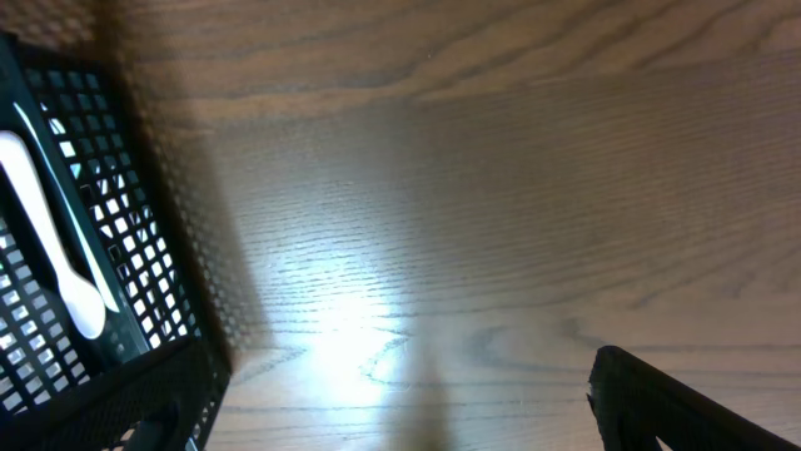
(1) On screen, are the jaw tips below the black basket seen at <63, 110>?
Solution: Yes.
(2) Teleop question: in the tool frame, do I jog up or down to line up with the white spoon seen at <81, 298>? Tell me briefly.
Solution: You'd move down.
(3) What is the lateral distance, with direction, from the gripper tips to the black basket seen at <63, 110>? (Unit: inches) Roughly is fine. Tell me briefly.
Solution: Roughly 7 in to the left for the black basket.
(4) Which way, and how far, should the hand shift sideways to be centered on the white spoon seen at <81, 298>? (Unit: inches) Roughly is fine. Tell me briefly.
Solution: It's 9 in to the left.
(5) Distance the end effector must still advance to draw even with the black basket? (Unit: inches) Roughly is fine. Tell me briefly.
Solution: 6 in more.
